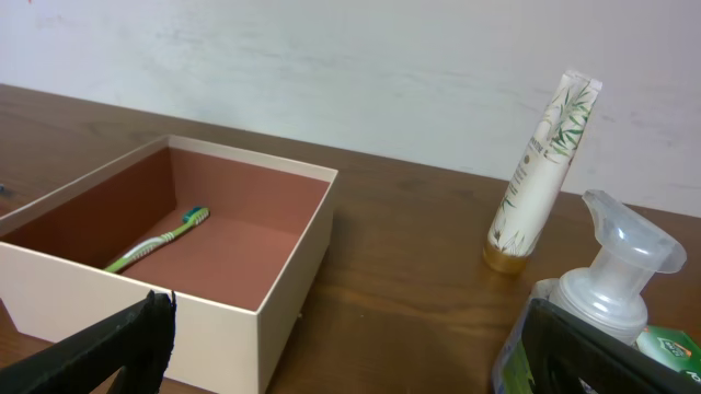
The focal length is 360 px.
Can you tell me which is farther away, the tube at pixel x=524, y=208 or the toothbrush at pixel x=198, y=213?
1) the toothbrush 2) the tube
1
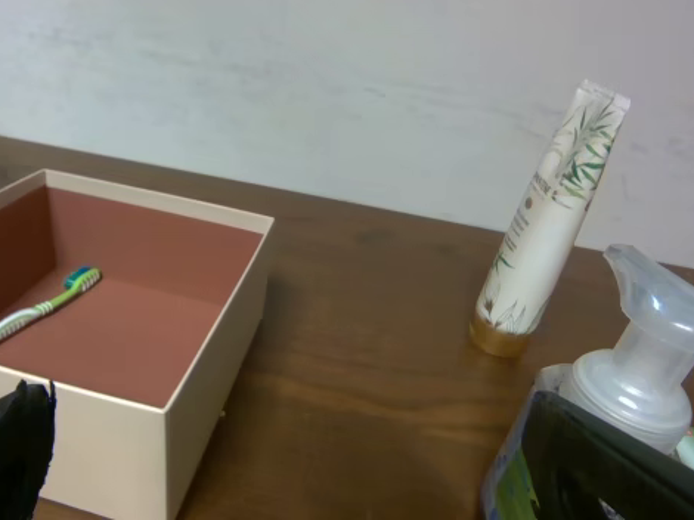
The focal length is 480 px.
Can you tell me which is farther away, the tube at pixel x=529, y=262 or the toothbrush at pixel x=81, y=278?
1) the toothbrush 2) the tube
1
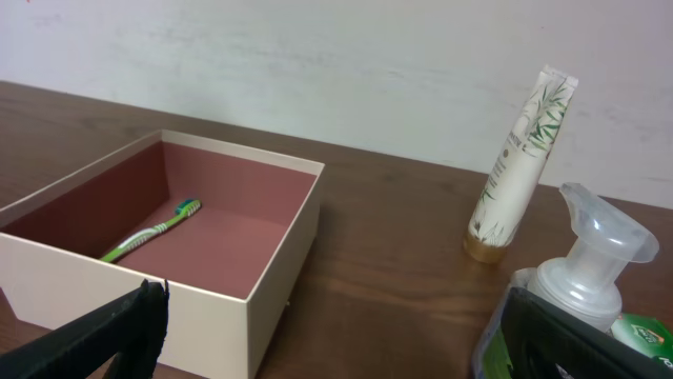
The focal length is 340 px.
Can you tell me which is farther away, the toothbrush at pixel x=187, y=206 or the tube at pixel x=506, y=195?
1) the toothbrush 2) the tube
1
